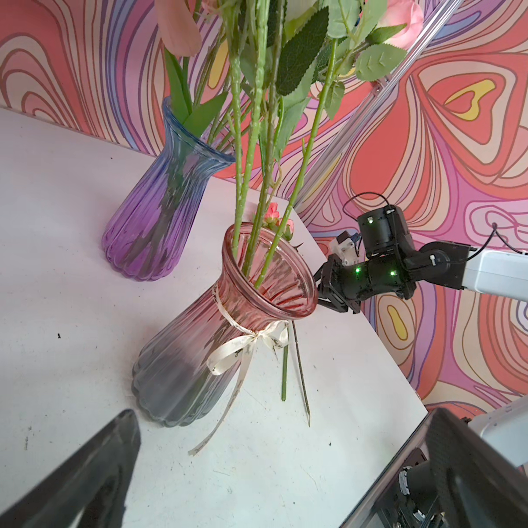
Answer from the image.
Would rotating the camera to the right push the purple vase at (x=150, y=226) further from the centre of view? yes
Is the left half of the image free of the pink vase at (x=176, y=389)? no
